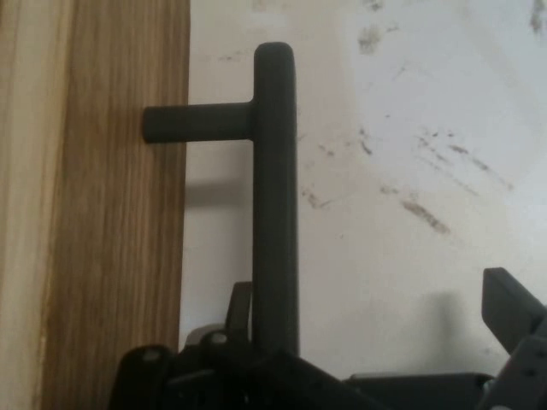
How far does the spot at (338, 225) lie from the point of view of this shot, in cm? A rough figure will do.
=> 24 centimetres
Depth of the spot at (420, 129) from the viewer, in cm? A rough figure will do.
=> 24 centimetres
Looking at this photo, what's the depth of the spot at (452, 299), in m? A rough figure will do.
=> 0.22 metres
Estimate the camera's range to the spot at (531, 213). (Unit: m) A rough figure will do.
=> 0.23 metres
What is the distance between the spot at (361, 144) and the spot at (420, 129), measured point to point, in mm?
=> 28 millimetres
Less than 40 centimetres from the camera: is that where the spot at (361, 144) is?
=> yes
